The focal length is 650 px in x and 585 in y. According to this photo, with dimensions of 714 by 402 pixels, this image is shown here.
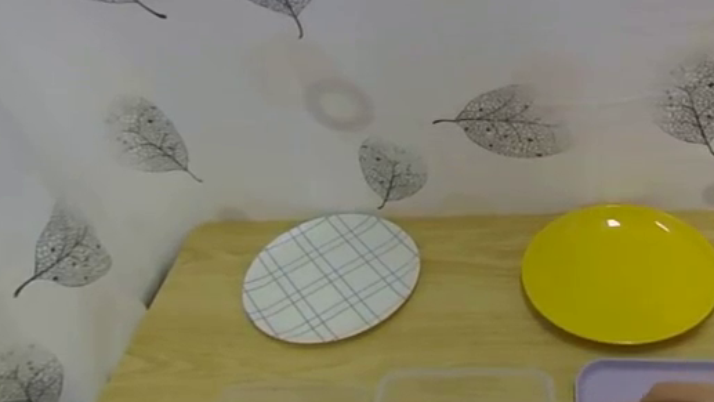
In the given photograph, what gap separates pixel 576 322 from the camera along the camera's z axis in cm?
59.3

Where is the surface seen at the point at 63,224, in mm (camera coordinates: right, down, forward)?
(-268, 25, 659)

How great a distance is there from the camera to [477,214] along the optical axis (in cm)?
75.4

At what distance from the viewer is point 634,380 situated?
1.784 feet

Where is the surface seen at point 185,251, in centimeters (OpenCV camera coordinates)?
(-20.4, 6.8, 83.4)

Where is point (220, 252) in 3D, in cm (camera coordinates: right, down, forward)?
(-16.2, 7.0, 82.7)

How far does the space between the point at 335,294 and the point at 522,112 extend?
29.4 cm

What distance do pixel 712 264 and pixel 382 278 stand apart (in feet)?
1.131

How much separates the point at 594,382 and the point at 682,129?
0.956ft

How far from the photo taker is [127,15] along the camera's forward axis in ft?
2.192

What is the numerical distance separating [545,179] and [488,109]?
4.46 inches

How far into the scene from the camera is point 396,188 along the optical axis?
760mm

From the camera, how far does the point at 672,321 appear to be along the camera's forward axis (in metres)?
0.569

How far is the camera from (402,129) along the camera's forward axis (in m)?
0.694

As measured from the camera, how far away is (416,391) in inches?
24.17

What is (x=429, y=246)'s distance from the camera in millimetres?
731
